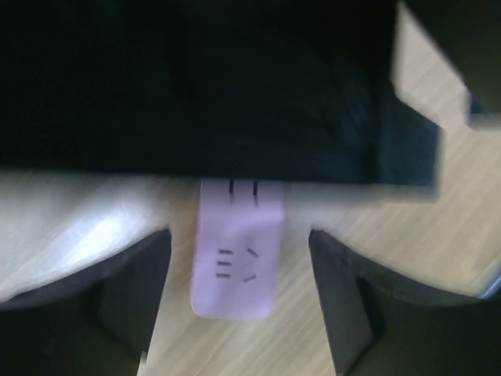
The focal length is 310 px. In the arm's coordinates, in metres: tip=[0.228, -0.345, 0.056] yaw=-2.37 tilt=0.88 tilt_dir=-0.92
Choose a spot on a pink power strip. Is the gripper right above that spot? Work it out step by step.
Pink power strip: pixel (240, 215)
Where the gripper would land: (237, 222)
Offset right in the picture ~ 0.002 m
Offset up in the picture ~ 0.004 m
Picture right, in the arm's axes = (cos(yaw), sin(yaw)) = (cos(-2.37), sin(-2.37)) = (-0.717, -0.697)
Picture up, in the arm's axes = (-sin(yaw), cos(yaw)) = (0.697, -0.717)
Move = offset right * picture right + offset up * picture up = 0.002 * (-0.717, -0.697) + 0.004 * (0.697, -0.717) = (0.001, -0.004) m
New position = tip + move = (0.228, -0.345) + (0.001, -0.004) = (0.229, -0.349) m
Length of the move = sqrt(0.001**2 + (-0.004)**2) = 0.004 m
Lined up (within 0.02 m)? 0.004 < 0.02, so yes
